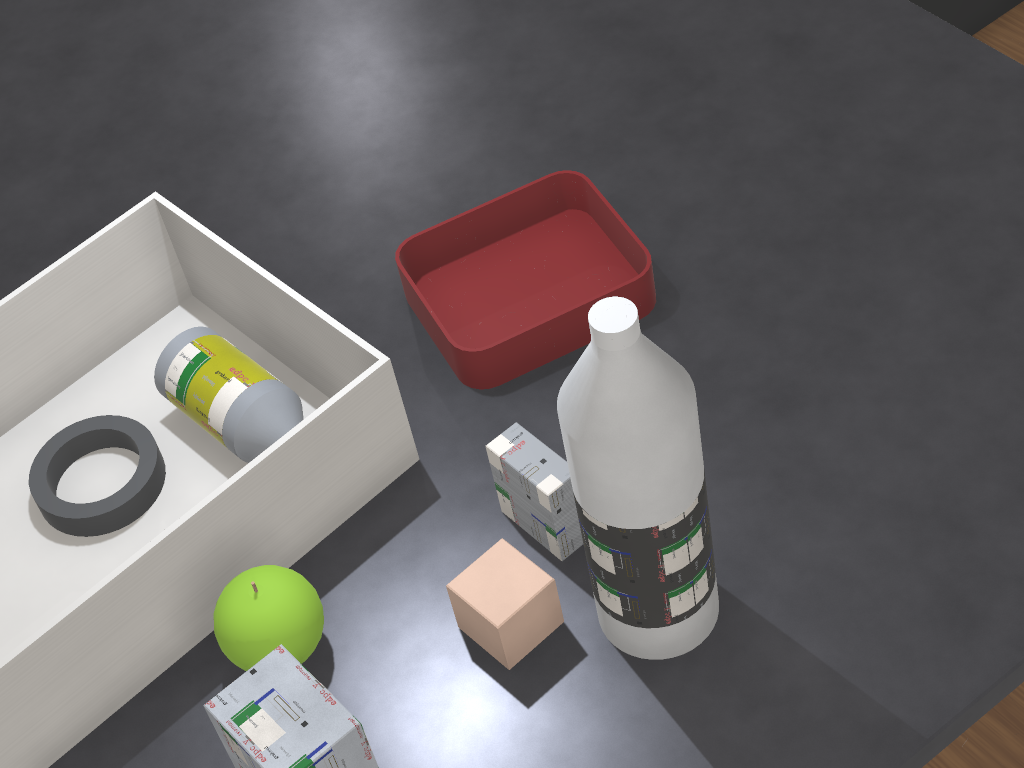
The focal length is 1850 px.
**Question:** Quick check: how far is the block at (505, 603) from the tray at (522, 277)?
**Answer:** around 37cm

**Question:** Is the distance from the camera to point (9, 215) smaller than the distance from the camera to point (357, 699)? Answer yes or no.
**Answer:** no

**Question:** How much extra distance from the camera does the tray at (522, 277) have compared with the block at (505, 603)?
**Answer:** around 28cm

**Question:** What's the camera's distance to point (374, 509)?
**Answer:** around 144cm

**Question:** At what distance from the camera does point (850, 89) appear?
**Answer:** around 168cm

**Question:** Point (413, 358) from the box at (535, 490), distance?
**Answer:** around 25cm

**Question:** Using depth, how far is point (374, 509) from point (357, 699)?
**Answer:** around 17cm

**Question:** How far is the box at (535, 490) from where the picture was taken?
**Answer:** around 133cm

